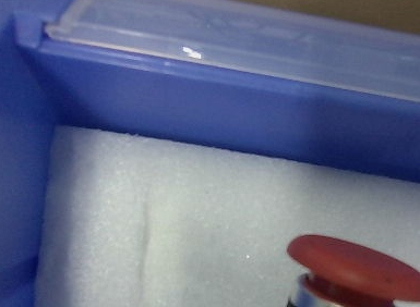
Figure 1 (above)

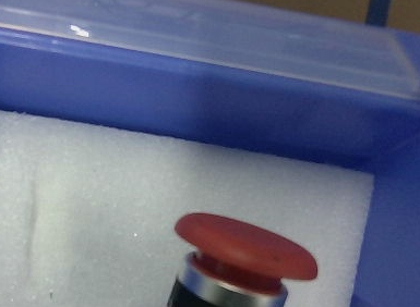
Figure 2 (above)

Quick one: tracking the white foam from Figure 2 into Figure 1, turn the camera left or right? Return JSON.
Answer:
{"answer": "right"}
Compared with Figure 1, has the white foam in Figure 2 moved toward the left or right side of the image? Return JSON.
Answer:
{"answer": "left"}
